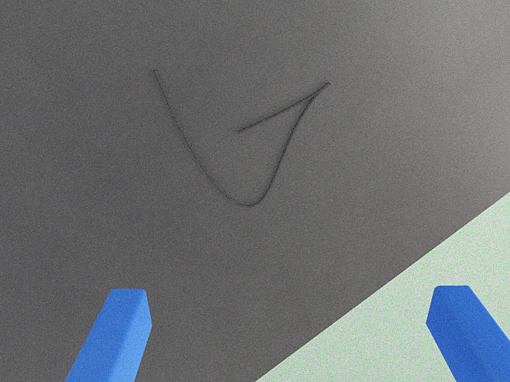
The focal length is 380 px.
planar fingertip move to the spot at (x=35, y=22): Left by 7.7 in and up by 3.3 in
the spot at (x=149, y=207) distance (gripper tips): 11.6 in
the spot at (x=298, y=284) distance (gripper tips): 13.8 in
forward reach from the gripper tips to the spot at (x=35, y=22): 9.3 in
